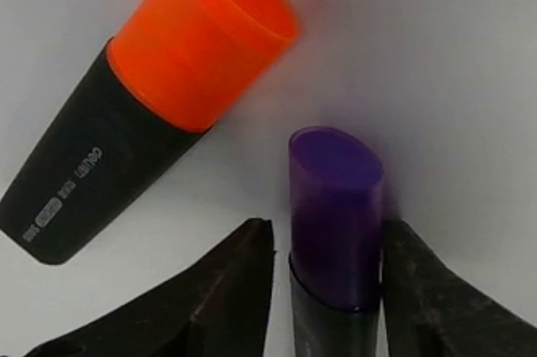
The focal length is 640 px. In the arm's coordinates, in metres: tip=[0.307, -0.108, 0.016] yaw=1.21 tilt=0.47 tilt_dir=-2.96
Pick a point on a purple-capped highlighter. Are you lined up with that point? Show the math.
Purple-capped highlighter: at (334, 170)
Where the gripper would land: (322, 231)
Error right in the picture ≈ 0.007 m
Error up in the picture ≈ 0.023 m
Picture right, in the arm's axes = (cos(yaw), sin(yaw)) = (cos(1.21), sin(1.21)) = (0.353, 0.936)
Picture up, in the arm's axes = (-sin(yaw), cos(yaw)) = (-0.936, 0.353)
Move = error right × picture right + error up × picture up = 0.007 × (0.353, 0.936) + 0.023 × (-0.936, 0.353) = (-0.019, 0.015) m
Target = tip + move = (0.307, -0.108) + (-0.019, 0.015) = (0.288, -0.093) m
Length of the move = √((-0.019)² + 0.015²) = 0.024 m
Lined up (within 0.02 m)? 0.024 ≥ 0.02, so no
